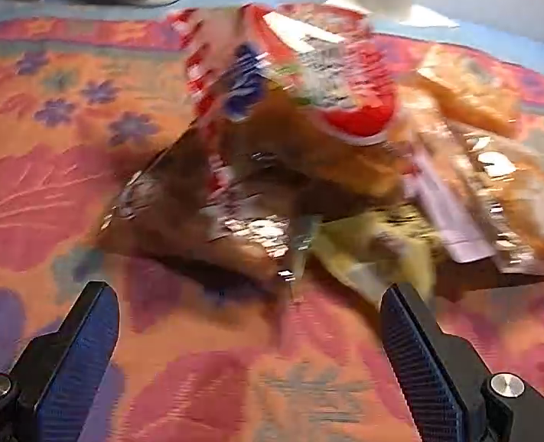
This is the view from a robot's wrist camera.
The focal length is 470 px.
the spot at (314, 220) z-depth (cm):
21.1
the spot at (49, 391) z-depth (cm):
7.5
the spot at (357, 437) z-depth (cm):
16.6
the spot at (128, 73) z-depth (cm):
29.3
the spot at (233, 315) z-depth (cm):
19.4
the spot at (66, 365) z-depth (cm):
8.4
